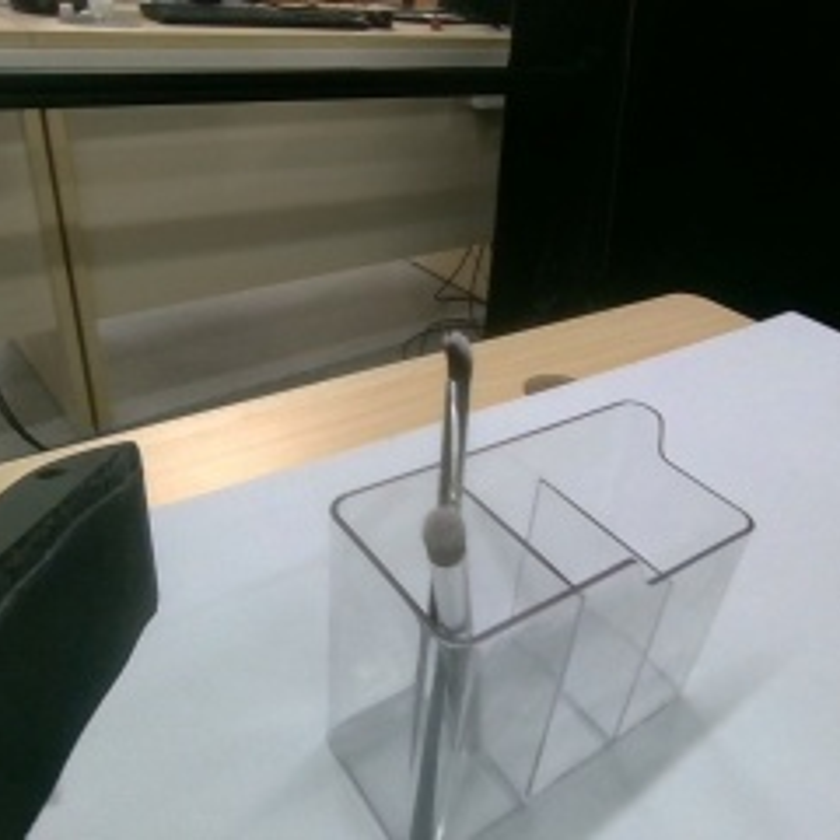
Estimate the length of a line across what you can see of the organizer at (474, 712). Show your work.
Physical span ≈ 14.6 cm
Edges: (331, 715), (699, 479)
Span in the image = √((699 - 331)² + (715 - 479)²) = 437 px
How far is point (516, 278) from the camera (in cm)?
148.6
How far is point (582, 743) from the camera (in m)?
0.245
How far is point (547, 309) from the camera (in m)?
1.560
